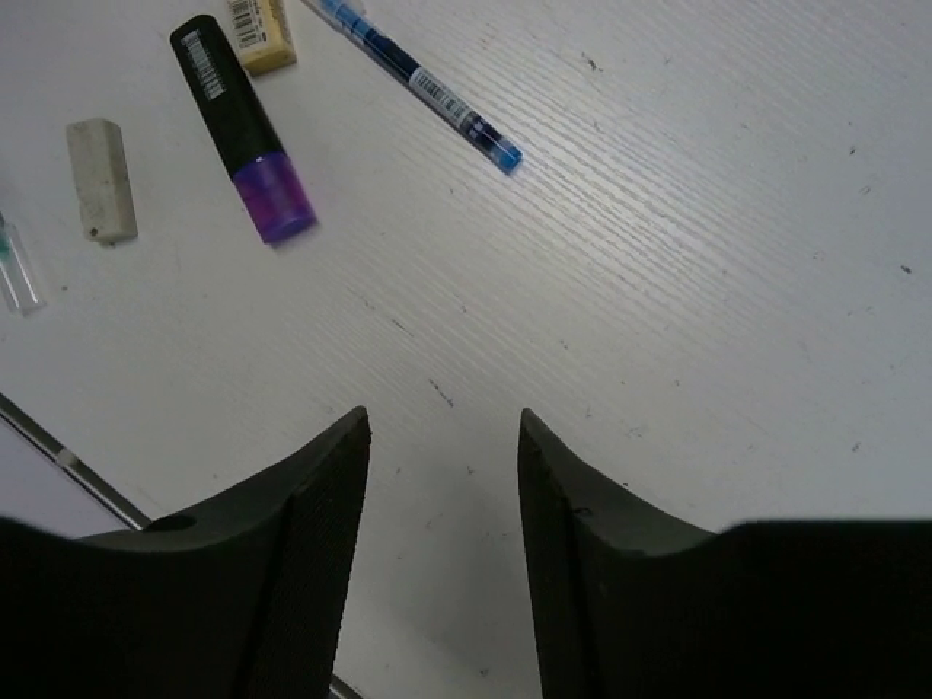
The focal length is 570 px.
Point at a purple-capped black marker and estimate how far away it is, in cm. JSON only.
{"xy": [259, 168], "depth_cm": 24.6}
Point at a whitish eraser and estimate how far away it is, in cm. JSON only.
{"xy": [95, 139], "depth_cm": 26.3}
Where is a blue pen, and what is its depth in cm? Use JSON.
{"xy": [476, 134], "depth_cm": 24.0}
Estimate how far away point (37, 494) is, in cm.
29.0
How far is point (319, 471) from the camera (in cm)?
10.1
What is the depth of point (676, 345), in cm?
23.9
